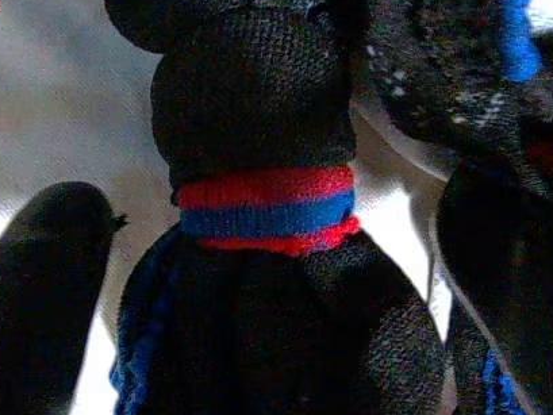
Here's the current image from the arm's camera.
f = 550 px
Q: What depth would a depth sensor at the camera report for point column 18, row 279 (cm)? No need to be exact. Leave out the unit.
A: 7
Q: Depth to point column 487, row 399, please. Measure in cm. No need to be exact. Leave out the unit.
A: 10
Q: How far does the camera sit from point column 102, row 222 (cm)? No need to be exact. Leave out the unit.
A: 10
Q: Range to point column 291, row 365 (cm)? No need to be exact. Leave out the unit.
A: 7
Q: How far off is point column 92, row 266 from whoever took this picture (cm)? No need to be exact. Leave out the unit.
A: 9
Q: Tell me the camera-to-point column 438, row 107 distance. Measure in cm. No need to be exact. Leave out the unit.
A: 8
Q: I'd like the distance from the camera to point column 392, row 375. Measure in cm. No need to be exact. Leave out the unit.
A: 7
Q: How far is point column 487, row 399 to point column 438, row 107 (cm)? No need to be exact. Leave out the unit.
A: 5
